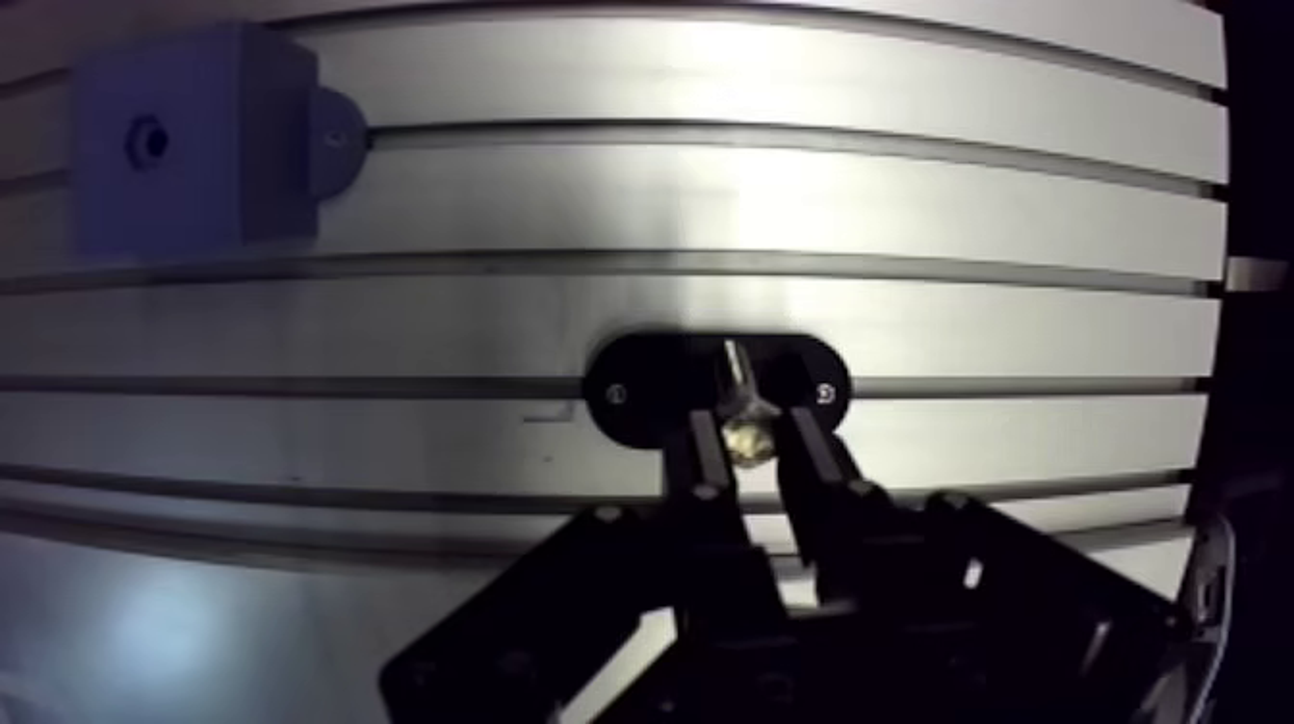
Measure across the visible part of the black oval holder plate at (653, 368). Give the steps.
Actual size: about 10.4 cm
Edges: (582, 389), (850, 389)
Apparent size = 850 - 582 = 268 px
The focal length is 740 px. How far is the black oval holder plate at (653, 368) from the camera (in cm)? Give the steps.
Distance from the camera = focal length * actual size / apparent size = 740 * 10.4 / 268 = 28.7 cm
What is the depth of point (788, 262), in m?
0.287
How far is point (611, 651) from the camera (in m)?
0.130
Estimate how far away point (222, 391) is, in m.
0.295
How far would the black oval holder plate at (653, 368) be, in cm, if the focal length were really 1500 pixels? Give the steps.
Distance from the camera = focal length * actual size / apparent size = 1500 * 10.4 / 268 = 58.2 cm
